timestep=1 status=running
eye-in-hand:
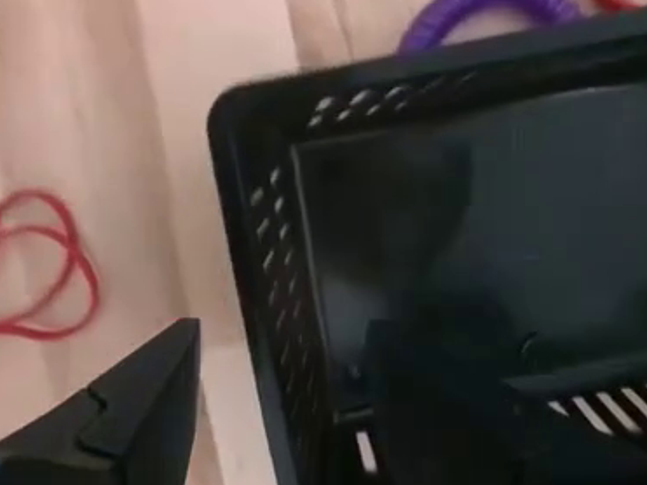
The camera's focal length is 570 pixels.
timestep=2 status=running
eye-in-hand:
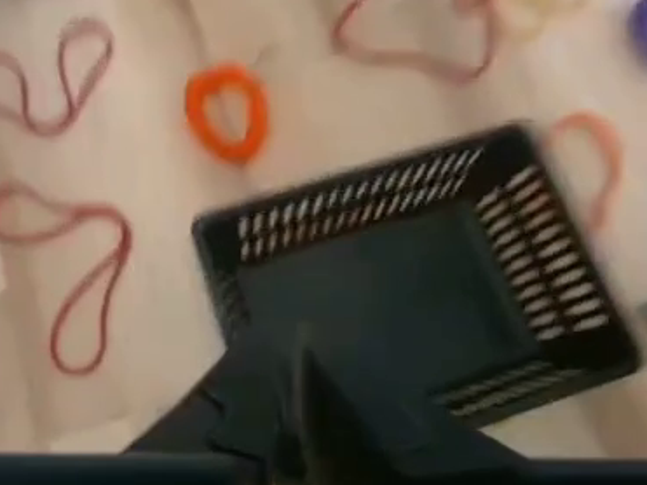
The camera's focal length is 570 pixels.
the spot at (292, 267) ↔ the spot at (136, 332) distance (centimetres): 8
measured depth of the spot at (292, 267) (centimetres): 29
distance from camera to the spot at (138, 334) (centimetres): 27
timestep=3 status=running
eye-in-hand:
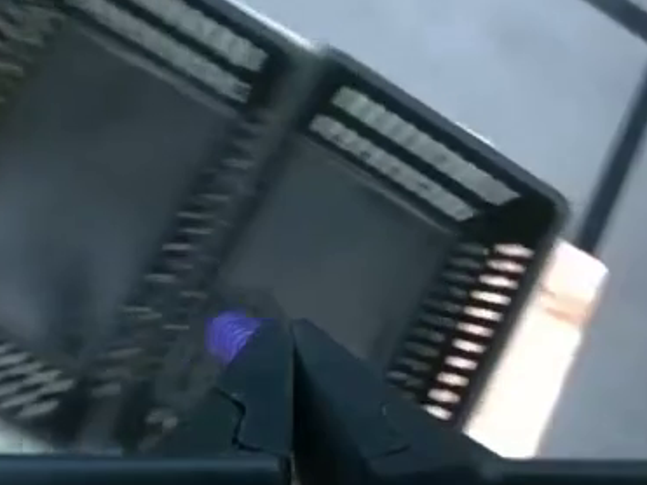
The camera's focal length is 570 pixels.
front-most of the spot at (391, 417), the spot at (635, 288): spot at (391, 417)
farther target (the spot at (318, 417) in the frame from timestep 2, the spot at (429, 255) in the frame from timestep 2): spot at (429, 255) in the frame from timestep 2
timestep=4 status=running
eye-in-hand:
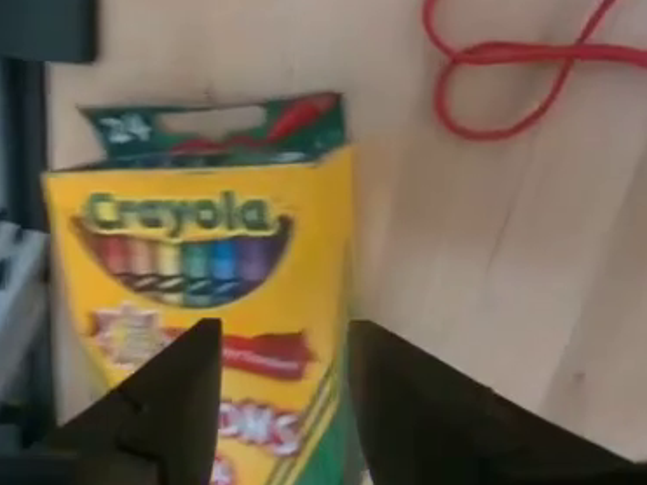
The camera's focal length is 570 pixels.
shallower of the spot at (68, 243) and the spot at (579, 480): spot at (579, 480)
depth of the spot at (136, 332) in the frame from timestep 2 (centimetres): 27
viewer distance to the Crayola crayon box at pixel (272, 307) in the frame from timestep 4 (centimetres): 13
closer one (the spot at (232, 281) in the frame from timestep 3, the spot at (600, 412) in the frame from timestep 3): spot at (232, 281) in the frame from timestep 3
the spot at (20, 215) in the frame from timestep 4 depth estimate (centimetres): 18
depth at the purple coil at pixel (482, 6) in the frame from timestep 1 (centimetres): 16
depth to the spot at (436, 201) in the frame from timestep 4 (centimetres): 14
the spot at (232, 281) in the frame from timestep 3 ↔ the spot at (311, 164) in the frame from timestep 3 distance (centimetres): 6
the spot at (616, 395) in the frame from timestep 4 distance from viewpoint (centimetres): 14
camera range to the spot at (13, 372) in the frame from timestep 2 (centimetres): 26
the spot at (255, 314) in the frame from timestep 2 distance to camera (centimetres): 28
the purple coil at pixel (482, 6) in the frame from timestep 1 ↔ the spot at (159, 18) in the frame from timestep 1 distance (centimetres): 9
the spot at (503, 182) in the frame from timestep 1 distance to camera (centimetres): 17
